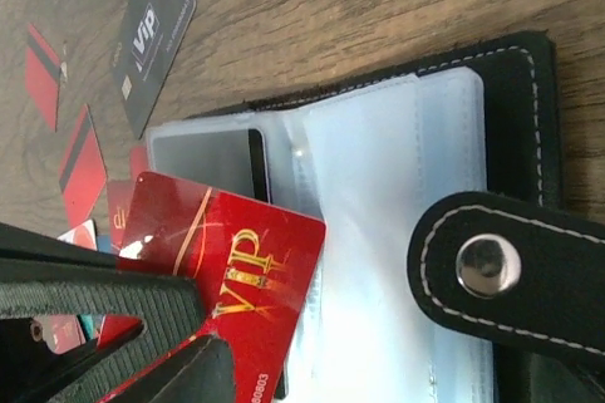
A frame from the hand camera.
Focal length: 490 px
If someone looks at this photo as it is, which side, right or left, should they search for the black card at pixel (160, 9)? Left
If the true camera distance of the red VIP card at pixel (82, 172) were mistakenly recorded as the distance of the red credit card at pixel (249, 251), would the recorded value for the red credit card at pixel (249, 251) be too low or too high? Too high
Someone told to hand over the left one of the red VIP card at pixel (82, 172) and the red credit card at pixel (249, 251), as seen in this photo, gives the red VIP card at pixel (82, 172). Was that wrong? No
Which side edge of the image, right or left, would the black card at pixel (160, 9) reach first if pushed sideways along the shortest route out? Left
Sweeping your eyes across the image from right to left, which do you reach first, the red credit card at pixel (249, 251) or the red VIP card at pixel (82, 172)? The red credit card
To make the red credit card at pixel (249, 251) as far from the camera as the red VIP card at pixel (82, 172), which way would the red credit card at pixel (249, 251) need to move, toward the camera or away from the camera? Away from the camera
